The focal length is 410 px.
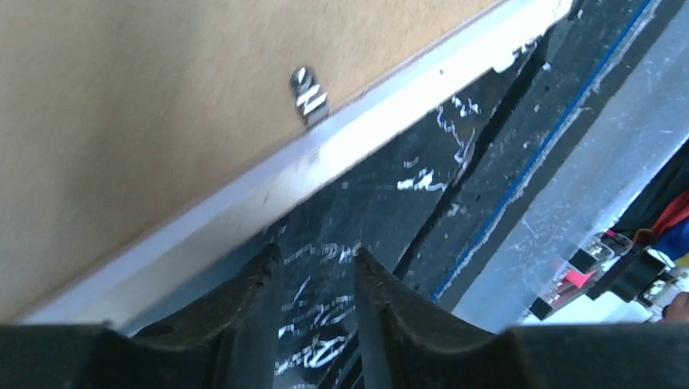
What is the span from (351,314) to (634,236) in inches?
34.51

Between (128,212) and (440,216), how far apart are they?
0.627ft

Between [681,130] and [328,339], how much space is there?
581 millimetres

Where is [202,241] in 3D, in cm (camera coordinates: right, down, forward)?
(-3.8, 1.3, 10.9)

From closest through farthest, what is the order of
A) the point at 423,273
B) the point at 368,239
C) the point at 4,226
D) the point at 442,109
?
the point at 4,226
the point at 442,109
the point at 368,239
the point at 423,273

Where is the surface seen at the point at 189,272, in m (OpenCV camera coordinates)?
(-0.044, 0.022, 0.113)

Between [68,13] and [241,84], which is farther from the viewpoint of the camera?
[241,84]

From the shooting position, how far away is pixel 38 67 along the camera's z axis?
0.070m

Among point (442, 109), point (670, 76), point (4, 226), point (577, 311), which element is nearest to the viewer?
point (4, 226)

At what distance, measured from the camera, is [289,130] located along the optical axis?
0.116 metres

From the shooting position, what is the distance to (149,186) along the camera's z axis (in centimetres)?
9.8

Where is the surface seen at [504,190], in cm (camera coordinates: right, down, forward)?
(10.9, -0.3, 28.5)

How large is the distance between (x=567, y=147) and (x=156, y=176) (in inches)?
11.58

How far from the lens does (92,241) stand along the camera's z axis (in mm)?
96

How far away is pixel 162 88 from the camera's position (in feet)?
0.285

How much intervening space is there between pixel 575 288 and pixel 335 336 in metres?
0.664

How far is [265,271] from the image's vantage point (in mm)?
111

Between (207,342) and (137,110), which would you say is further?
(137,110)

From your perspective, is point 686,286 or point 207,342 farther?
point 686,286

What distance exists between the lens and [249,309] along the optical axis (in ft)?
0.278

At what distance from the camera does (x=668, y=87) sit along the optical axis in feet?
1.249

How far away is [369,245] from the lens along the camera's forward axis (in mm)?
210

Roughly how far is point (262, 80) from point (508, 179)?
0.730ft
